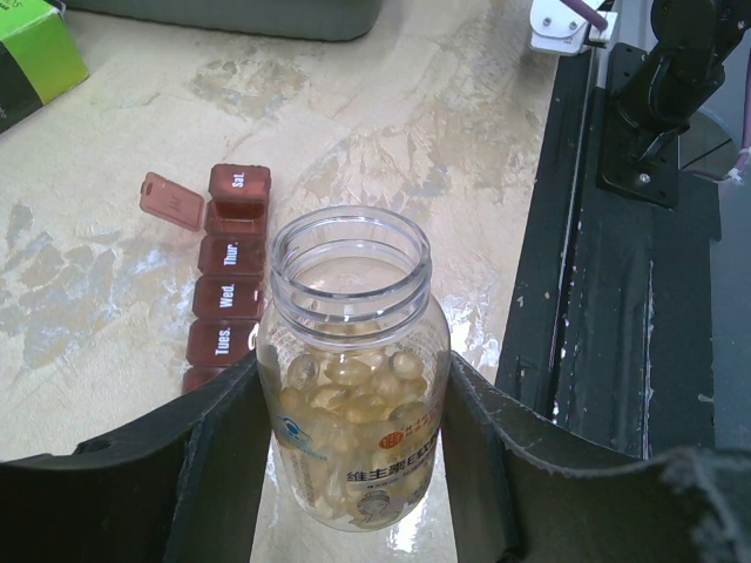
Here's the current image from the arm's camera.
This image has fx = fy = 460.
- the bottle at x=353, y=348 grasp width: 5 centimetres
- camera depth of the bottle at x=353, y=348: 10 centimetres
